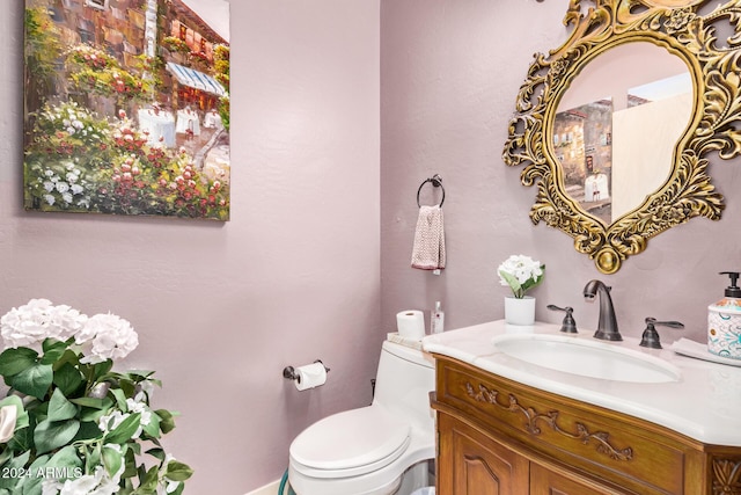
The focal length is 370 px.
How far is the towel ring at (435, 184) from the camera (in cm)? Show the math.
Edge pixels: (438, 174), (439, 206)
Real size ≈ 16.0 cm
Size in pixels = √((439 − 438)² + (206 − 174)²) = 32 px
Distance from the camera = focal length × real size / size in pixels = 370 × 16.0 / 32 = 185.0 cm
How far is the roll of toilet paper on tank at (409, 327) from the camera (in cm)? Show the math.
Edge pixels: (410, 310), (410, 340)
Real size ≈ 14.4 cm
Size in pixels = 340 − 310 = 30 px
Distance from the camera = focal length × real size / size in pixels = 370 × 14.4 / 30 = 177.6 cm
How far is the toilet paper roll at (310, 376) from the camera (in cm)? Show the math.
Edge pixels: (295, 380), (327, 372)
Real size ≈ 16.7 cm
Size in pixels = √((327 − 295)² + (380 − 372)²) = 33 px
Distance from the camera = focal length × real size / size in pixels = 370 × 16.7 / 33 = 187.2 cm
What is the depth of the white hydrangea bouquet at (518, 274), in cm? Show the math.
Edge pixels: (513, 296), (544, 264)
Real size ≈ 17.3 cm
Size in pixels = √((544 − 513)² + (296 − 264)²) = 45 px
Distance from the camera = focal length × real size / size in pixels = 370 × 17.3 / 45 = 142.2 cm
